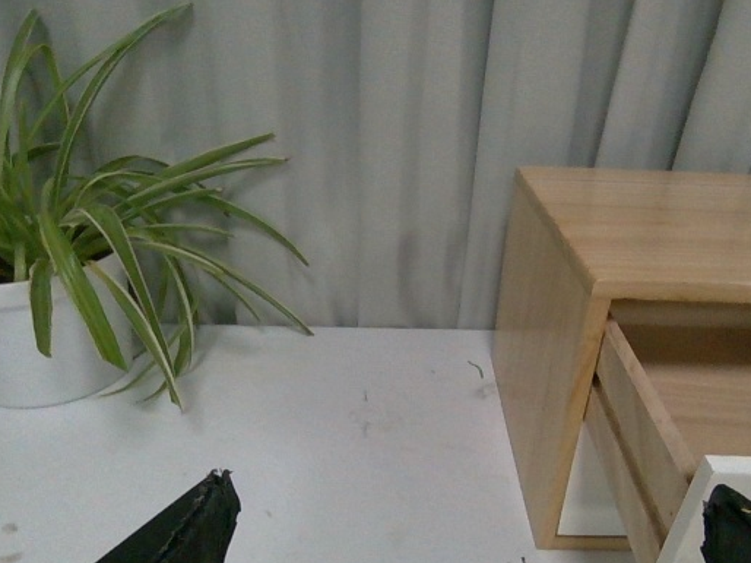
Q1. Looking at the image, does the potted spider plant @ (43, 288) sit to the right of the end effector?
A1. no

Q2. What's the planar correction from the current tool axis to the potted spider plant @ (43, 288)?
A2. 265 mm to the left and 93 mm down

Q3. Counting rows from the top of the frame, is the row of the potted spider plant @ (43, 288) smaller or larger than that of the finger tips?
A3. smaller

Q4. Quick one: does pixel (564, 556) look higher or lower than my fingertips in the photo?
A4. lower

